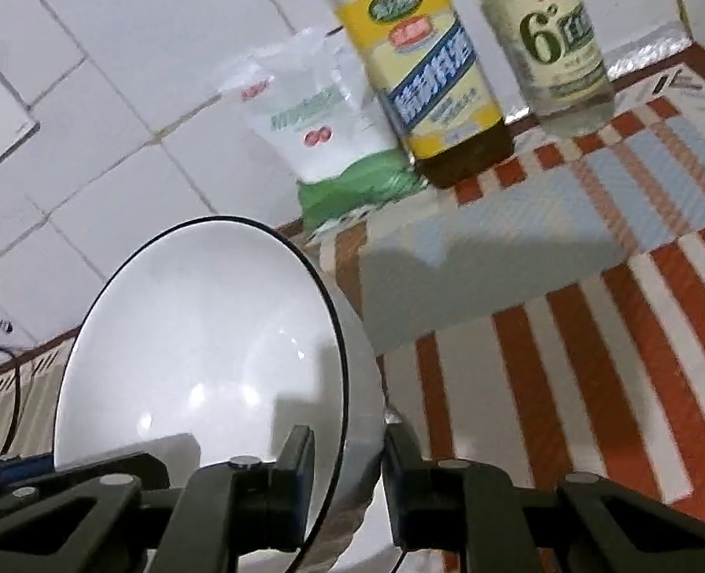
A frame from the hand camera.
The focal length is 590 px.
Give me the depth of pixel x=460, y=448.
about 278 mm

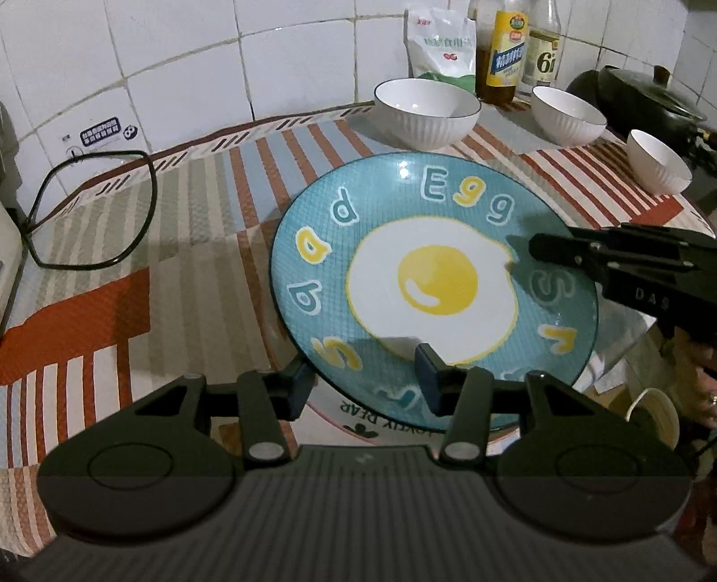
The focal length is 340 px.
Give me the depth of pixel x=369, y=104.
about 440 mm

